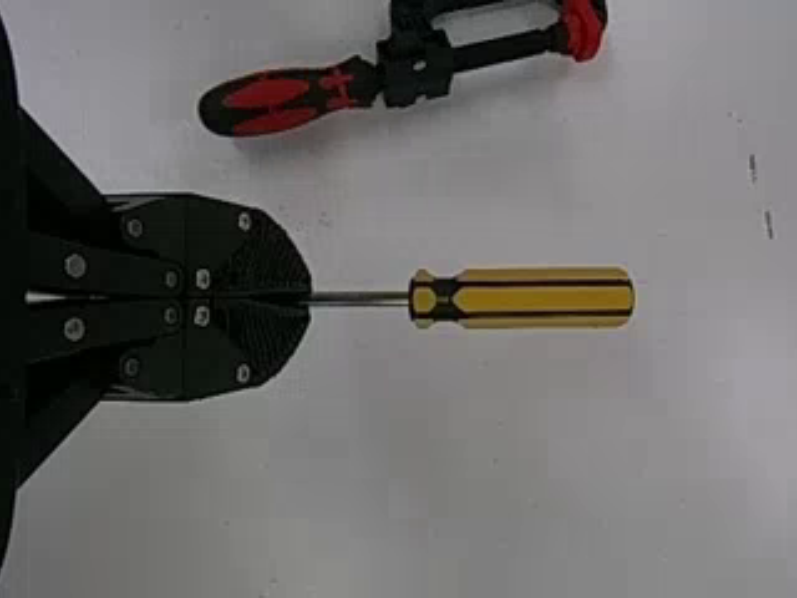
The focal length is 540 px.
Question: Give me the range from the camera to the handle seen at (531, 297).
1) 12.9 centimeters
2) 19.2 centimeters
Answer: 2) 19.2 centimeters

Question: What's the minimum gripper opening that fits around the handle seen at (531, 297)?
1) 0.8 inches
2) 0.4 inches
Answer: 1) 0.8 inches

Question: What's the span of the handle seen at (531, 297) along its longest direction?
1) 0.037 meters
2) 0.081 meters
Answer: 2) 0.081 meters

